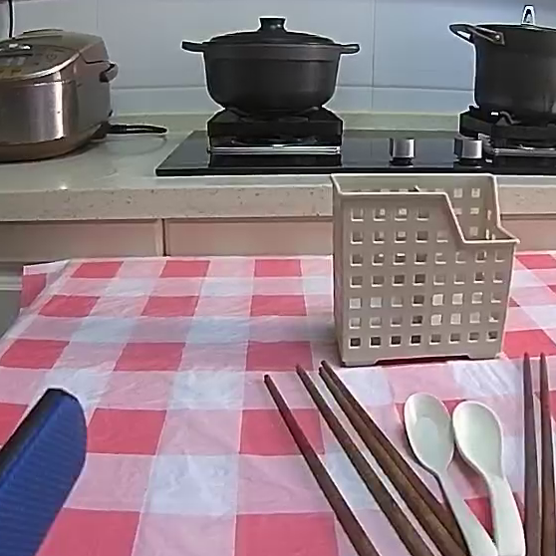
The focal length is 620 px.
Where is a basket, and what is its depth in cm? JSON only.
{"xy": [421, 256], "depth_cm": 48.5}
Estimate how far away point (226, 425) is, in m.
0.414
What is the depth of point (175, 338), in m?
0.550
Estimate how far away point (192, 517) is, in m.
0.318
